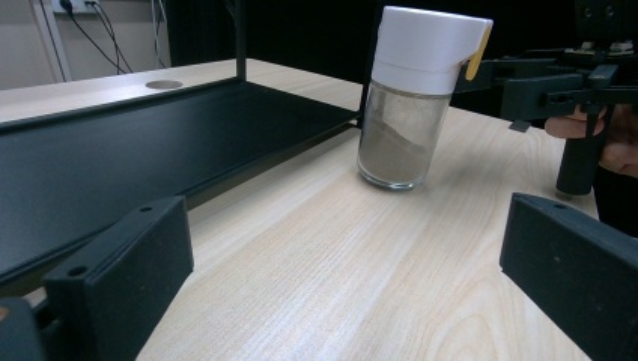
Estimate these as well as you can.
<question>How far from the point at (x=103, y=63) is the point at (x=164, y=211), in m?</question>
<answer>1.842 m</answer>
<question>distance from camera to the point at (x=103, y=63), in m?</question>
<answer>1.532 m</answer>
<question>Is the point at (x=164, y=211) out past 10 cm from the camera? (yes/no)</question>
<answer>no</answer>
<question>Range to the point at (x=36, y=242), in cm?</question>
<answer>18.2 cm</answer>
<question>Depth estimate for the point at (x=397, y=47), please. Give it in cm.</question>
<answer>21.6 cm</answer>
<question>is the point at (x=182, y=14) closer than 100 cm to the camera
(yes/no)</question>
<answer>no</answer>
